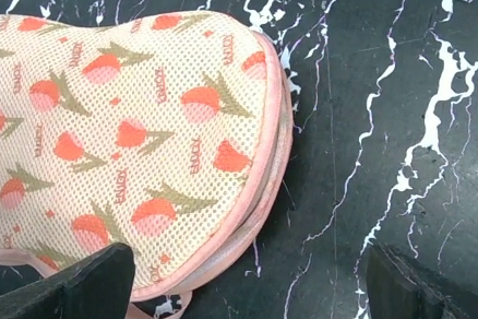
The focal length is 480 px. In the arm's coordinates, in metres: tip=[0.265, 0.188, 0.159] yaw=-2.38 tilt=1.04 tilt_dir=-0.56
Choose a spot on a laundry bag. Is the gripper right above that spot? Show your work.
Laundry bag: pixel (118, 125)
Going straight down, the gripper lands at: (347, 252)
Offset right in the picture ~ -0.131 m
Offset up in the picture ~ 0.080 m
Picture right, in the arm's axes = (cos(yaw), sin(yaw)) = (cos(-2.38), sin(-2.38)) = (-0.724, -0.690)
Picture up, in the arm's axes = (-sin(yaw), cos(yaw)) = (0.690, -0.724)
Move = offset right * picture right + offset up * picture up = -0.131 * (-0.724, -0.690) + 0.080 * (0.690, -0.724) = (0.150, 0.032) m
Target = tip + move = (0.265, 0.188) + (0.150, 0.032) = (0.415, 0.220) m
Distance to move = sqrt(0.150**2 + 0.032**2) = 0.153 m
Lined up (within 0.02 m)? 0.153 >= 0.02, so no
